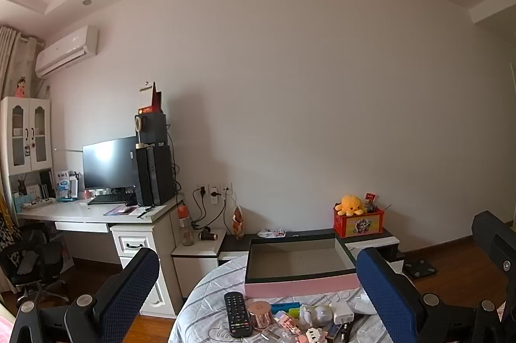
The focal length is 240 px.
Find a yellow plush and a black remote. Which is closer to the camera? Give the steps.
Yellow plush: at (350, 205), depth ≈ 146.0 cm
Black remote: at (239, 320), depth ≈ 42.0 cm
Depths: 42.0 < 146.0
Closer: black remote
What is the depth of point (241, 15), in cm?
148.5
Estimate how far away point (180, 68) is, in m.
1.559
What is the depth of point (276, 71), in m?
1.539
